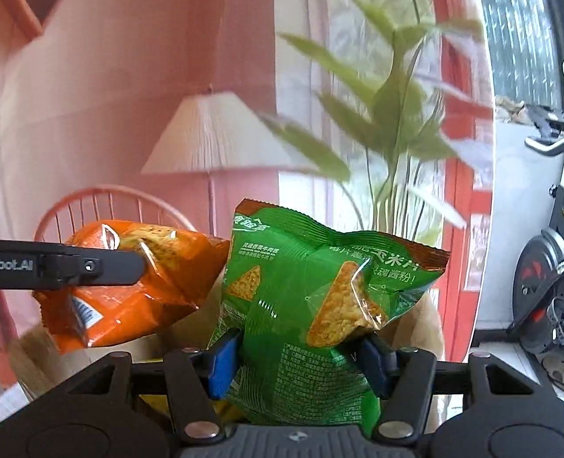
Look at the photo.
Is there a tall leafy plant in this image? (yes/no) yes
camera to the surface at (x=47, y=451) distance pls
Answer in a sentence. The range from the camera to the surface at (x=47, y=451) is 3.8 cm.
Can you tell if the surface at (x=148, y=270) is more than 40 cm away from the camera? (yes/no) no
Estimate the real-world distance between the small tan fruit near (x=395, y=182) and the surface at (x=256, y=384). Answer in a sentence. I don't see the small tan fruit anywhere in the frame.
